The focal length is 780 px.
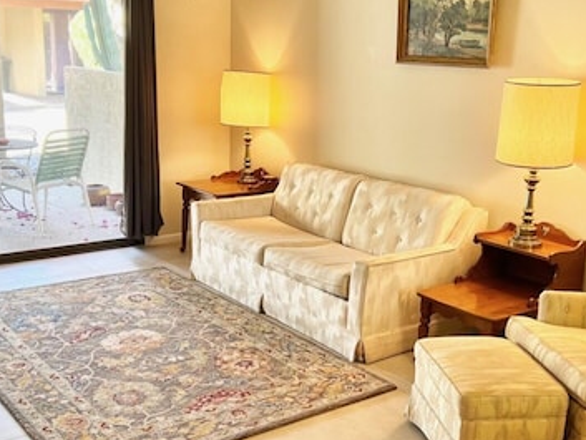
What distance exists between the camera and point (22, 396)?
3.48 m

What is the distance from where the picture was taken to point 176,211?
20.6ft

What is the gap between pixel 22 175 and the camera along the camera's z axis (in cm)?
573

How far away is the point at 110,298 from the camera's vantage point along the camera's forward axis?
4795mm

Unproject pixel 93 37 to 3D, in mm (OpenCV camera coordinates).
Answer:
(-1493, -1367, 5829)

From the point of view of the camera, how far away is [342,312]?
4.01 meters

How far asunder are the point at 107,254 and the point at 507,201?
3.05 metres

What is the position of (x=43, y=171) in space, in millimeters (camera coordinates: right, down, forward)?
(-1878, -362, 5839)

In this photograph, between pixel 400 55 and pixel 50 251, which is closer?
pixel 400 55

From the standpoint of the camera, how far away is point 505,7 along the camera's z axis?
4148mm

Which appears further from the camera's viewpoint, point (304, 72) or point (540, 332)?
point (304, 72)

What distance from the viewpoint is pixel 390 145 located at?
16.1ft

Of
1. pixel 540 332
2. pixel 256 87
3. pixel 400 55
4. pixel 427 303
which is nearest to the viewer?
pixel 540 332

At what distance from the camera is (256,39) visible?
5.97m

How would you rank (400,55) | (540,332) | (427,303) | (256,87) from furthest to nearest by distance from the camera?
(256,87)
(400,55)
(427,303)
(540,332)

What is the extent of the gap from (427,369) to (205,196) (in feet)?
9.51

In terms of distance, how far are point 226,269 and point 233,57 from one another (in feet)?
6.95

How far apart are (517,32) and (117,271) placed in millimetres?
3040

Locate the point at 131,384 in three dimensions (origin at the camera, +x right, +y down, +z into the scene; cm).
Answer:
(-75, 77, 361)

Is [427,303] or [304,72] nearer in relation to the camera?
[427,303]

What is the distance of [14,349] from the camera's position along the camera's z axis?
13.1 feet

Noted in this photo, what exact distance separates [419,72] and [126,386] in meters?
2.48

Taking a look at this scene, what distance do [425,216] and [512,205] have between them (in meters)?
0.46
